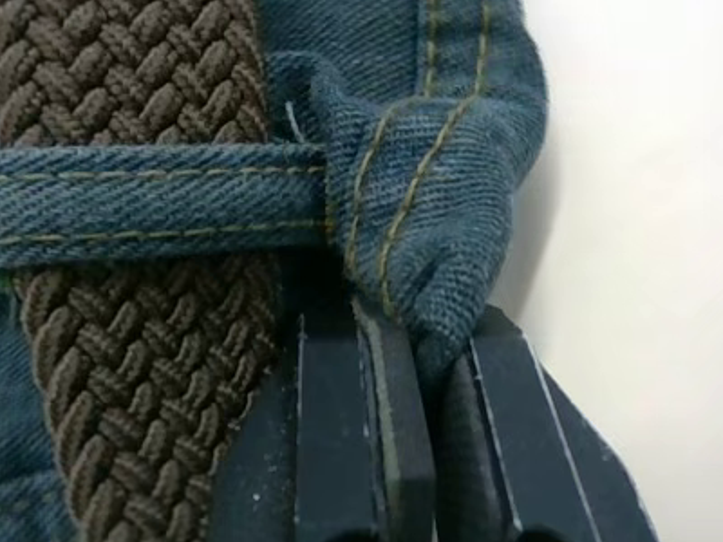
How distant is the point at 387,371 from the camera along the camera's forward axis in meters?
0.07

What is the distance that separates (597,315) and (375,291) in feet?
0.14

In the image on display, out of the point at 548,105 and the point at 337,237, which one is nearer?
the point at 337,237

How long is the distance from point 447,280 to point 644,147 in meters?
0.05

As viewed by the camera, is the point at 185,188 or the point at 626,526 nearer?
the point at 626,526

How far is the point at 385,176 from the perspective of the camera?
82 millimetres

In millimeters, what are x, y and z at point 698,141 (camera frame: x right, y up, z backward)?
(51, 19, -110)

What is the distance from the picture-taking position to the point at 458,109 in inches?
3.49

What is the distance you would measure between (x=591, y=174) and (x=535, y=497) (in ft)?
0.21

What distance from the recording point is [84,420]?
7.4 cm

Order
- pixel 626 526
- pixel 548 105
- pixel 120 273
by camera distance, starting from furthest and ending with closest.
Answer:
pixel 548 105
pixel 120 273
pixel 626 526

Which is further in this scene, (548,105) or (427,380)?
(548,105)

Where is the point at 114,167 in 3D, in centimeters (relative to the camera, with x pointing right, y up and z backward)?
(-2.6, 1.1, -7.7)

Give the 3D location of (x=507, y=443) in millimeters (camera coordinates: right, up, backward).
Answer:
(13, -15, -62)

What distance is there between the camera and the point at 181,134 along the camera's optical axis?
3.21 inches

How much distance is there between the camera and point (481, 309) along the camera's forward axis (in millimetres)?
77

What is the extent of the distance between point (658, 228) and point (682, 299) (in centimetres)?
1.1

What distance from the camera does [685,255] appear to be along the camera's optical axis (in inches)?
4.10

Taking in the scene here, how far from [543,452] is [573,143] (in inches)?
2.51

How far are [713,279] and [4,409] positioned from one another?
101 mm

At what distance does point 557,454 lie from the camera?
62 millimetres

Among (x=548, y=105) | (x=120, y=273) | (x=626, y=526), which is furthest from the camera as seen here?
(x=548, y=105)

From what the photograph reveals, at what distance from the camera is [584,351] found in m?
0.10
